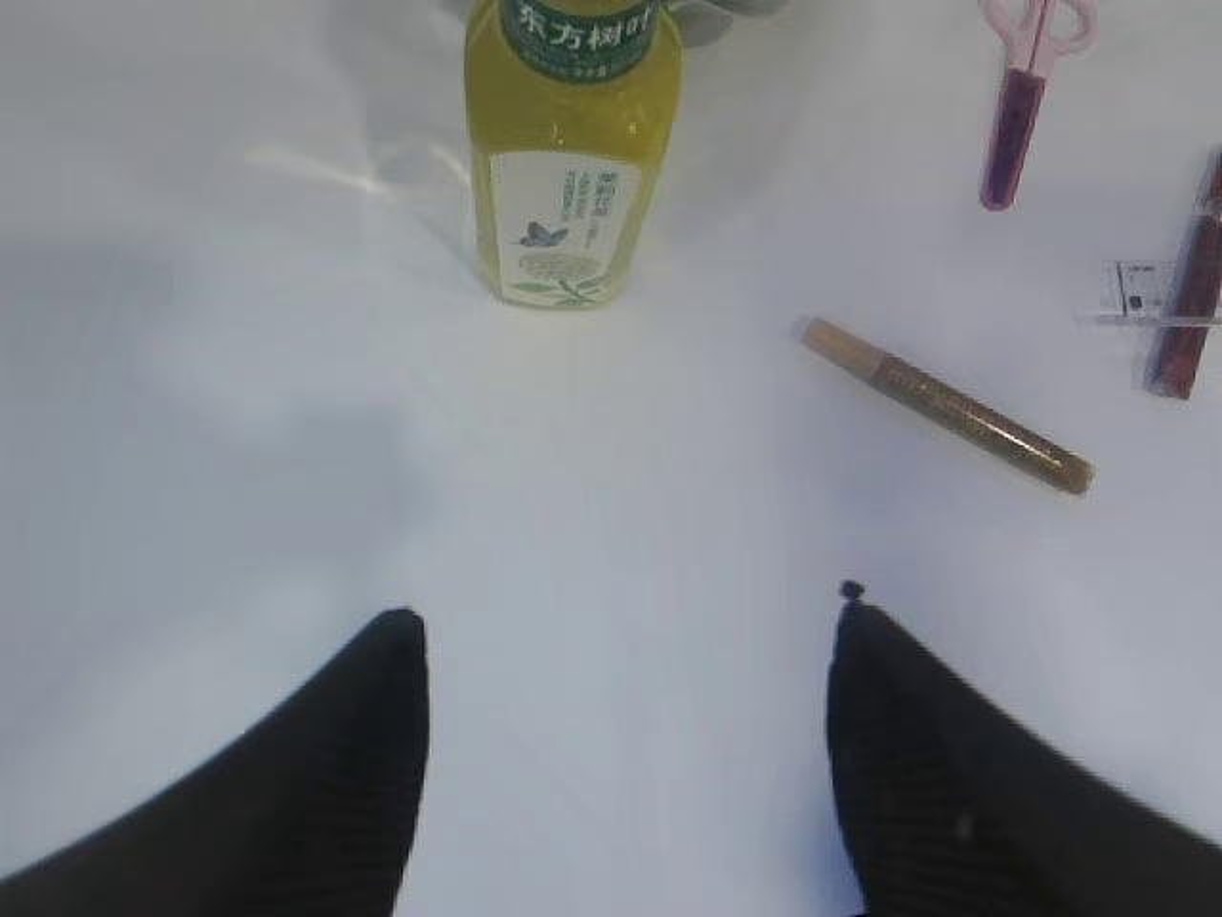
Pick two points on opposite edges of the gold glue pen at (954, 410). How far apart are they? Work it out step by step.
True span ≈ 13.0 cm
Edge pixels: (806, 329), (1089, 485)
Span in pixels = √((1089 − 806)² + (485 − 329)²) = 323 px
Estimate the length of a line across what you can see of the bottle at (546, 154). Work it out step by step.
True span ≈ 5.5 cm
Edge pixels: (474, 154), (663, 154)
Span in pixels = 663 − 474 = 189 px
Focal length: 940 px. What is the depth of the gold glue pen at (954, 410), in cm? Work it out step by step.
Distance from the camera = focal length × true span ÷ span in pixels = 940 × 13.0 ÷ 323 = 37.8 cm
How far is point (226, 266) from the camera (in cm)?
37.4
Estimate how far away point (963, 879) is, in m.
0.08
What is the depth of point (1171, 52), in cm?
44.7
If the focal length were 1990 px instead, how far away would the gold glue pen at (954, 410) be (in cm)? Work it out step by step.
Distance from the camera = focal length × true span ÷ span in pixels = 1990 × 13.0 ÷ 323 = 80.1 cm
